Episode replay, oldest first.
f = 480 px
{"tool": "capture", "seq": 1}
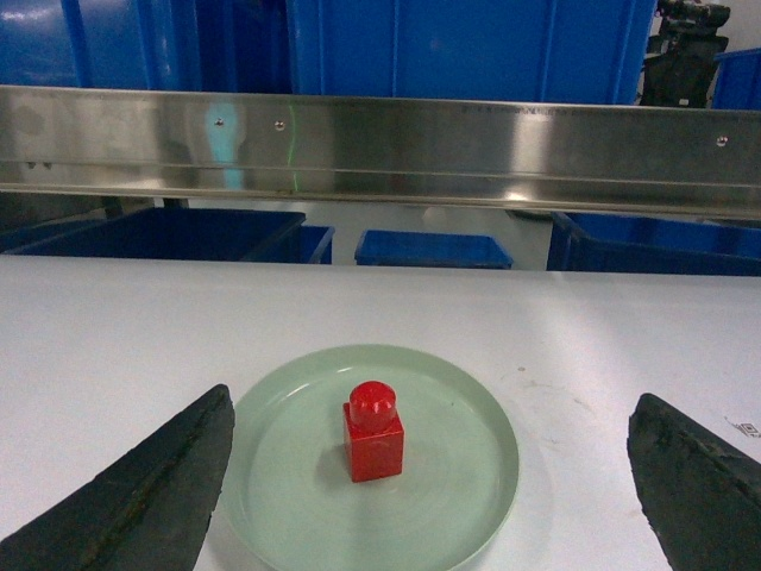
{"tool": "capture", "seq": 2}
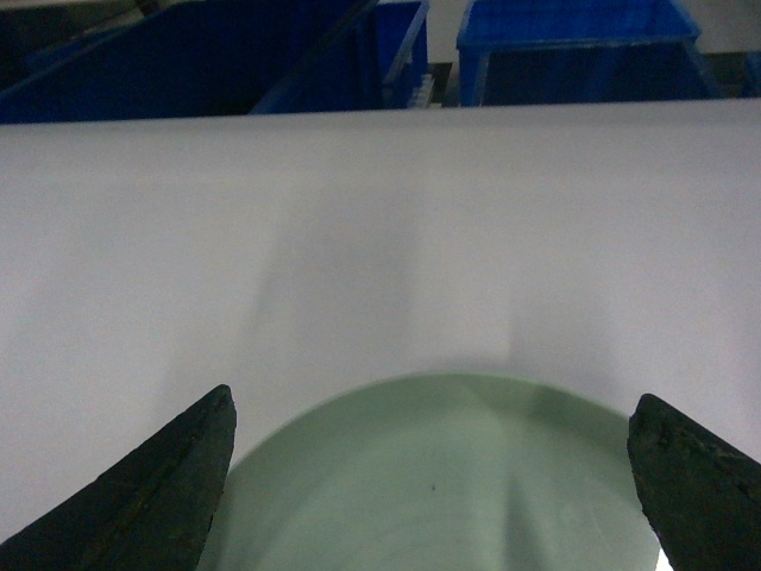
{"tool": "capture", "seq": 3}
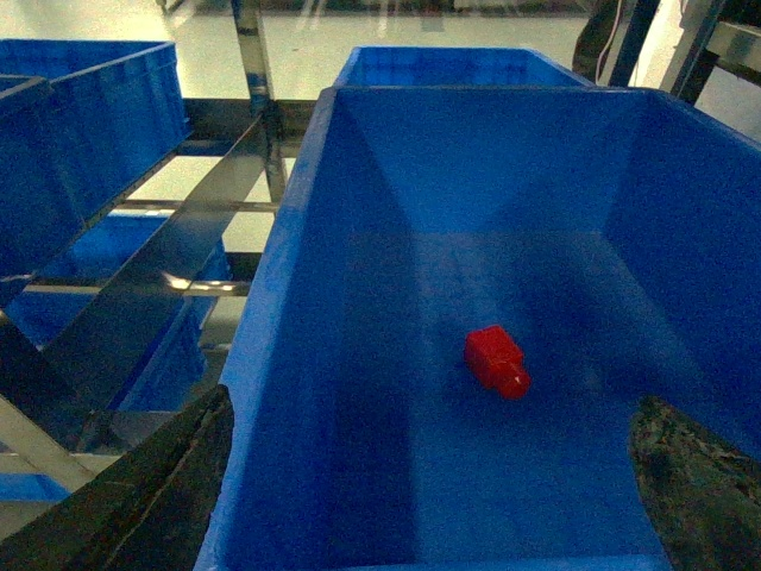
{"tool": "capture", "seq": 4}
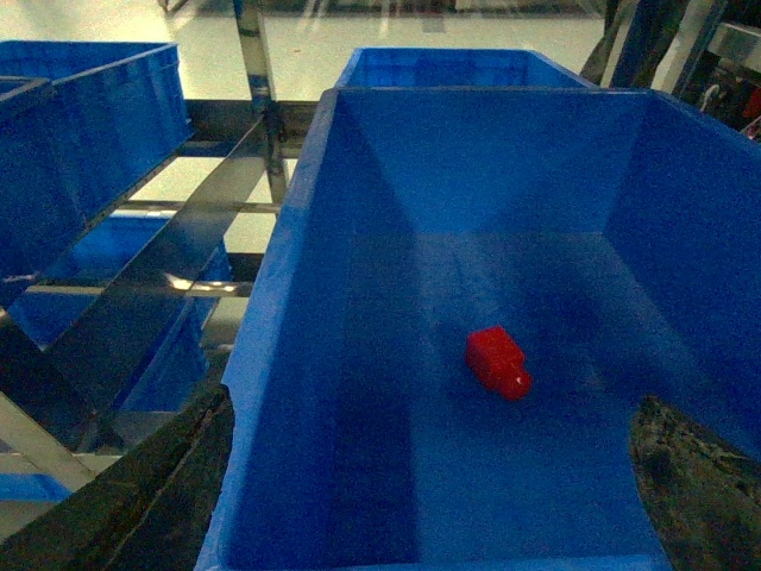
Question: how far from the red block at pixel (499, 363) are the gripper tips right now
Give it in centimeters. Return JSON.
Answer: {"estimate_cm": 27.8}

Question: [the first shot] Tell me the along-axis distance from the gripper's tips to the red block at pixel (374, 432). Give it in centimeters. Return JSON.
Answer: {"estimate_cm": 12.1}

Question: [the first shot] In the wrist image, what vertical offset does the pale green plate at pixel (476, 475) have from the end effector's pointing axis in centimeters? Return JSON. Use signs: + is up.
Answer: {"up_cm": -17.4}

